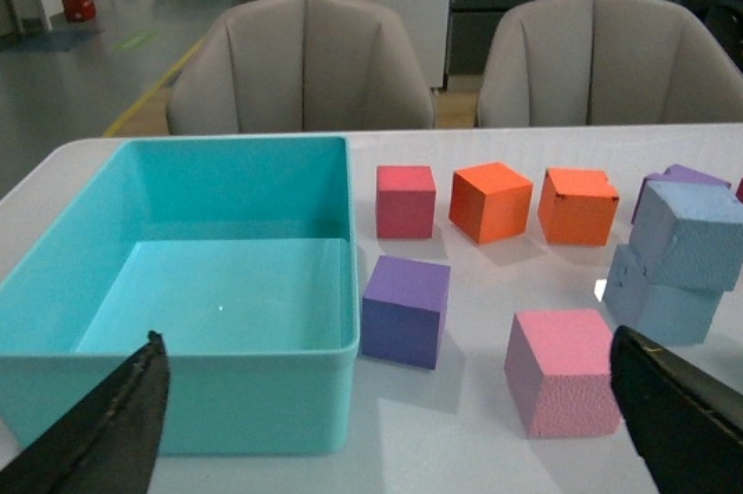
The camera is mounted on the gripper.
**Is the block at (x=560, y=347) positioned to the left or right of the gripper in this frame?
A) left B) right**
B

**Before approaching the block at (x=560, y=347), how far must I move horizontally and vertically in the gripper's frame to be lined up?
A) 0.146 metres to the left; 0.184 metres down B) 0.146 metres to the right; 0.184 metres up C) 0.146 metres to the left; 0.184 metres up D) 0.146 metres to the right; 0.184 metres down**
D

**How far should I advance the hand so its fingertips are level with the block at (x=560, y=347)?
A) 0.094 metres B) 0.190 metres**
B

